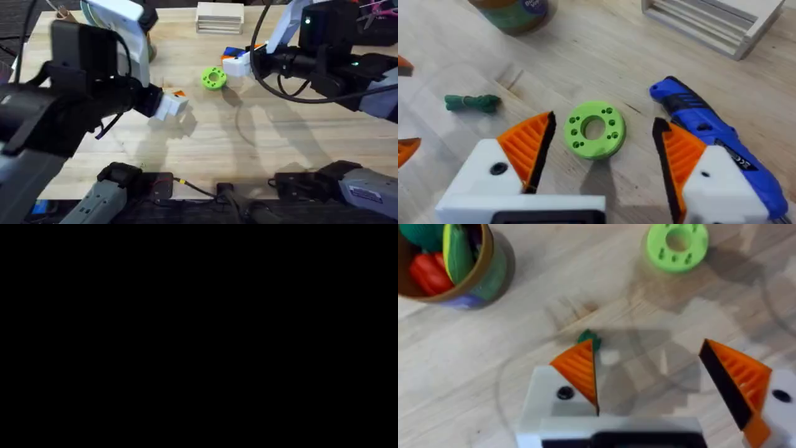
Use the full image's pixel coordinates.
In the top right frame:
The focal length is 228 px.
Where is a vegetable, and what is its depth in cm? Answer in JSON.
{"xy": [472, 102], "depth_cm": 38.6}
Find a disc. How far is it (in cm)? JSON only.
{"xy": [594, 130], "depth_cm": 34.6}
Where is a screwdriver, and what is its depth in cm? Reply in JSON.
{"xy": [715, 134], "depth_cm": 27.1}
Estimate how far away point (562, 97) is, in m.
0.382
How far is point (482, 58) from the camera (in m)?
0.454
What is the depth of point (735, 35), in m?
0.332
